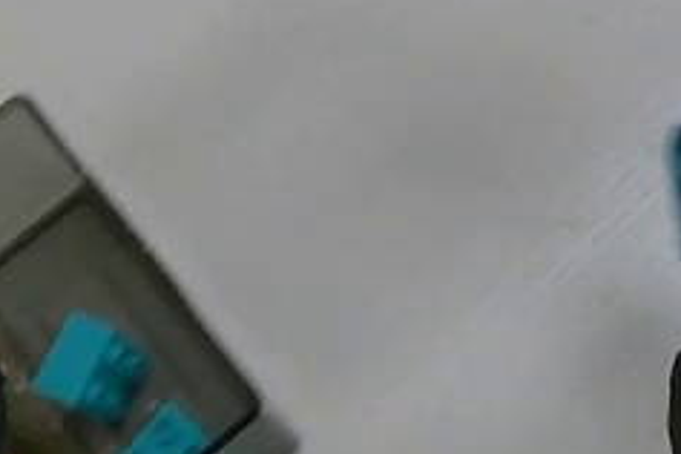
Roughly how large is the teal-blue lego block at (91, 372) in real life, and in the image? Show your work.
Real size: about 3.2 cm
Edges: (74, 408), (114, 328)
Size in the image = sqrt((114 - 74)^2 + (408 - 328)^2) = 89 px
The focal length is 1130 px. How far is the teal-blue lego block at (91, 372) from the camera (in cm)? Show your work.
Depth = focal length * real size / size in the image = 1130 * 3.2 / 89 = 40.6 cm
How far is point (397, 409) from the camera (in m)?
0.41
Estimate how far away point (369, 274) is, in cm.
43.4
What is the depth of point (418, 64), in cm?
46.3
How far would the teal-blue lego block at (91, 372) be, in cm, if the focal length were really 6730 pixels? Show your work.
Depth = focal length * real size / size in the image = 6730 * 3.2 / 89 = 242.0 cm
